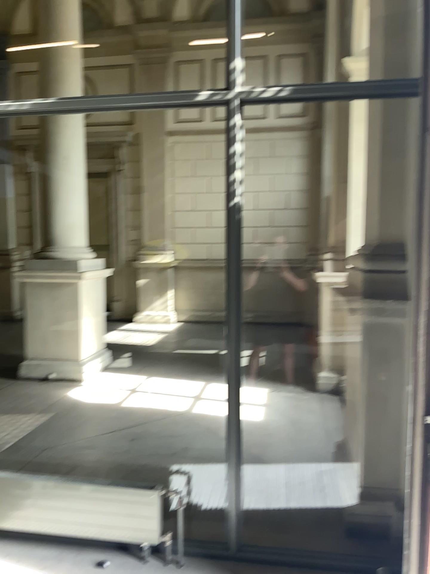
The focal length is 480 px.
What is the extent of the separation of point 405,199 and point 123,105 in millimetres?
1537

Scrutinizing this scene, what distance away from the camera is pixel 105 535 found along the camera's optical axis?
8.18 ft

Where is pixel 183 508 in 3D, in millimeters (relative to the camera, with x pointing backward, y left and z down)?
(-2902, 185, 1386)

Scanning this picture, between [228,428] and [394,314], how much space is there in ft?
4.70

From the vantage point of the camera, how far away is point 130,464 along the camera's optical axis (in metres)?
3.48

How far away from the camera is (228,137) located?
232 centimetres

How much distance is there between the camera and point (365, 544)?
8.13ft

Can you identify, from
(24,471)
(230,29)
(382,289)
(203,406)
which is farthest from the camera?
(203,406)

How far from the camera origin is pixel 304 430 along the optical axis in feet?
13.4

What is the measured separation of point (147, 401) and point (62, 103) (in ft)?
10.4

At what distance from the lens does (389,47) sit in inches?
108

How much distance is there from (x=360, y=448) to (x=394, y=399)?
1.13 ft

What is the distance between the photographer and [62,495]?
248cm

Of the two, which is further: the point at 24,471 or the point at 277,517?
the point at 24,471

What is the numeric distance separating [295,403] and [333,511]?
2040 millimetres

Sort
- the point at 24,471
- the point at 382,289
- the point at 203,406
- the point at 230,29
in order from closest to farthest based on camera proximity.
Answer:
1. the point at 230,29
2. the point at 382,289
3. the point at 24,471
4. the point at 203,406

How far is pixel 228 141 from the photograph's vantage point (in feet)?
7.63

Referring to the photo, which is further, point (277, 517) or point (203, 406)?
point (203, 406)

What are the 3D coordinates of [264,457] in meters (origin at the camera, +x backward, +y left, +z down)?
(-3.56, -0.37, 1.32)

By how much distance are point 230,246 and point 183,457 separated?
192 centimetres

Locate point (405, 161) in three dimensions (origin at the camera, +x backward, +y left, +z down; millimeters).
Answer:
(-2533, -1015, -632)

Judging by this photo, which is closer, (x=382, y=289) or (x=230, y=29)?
(x=230, y=29)

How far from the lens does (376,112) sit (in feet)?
9.82
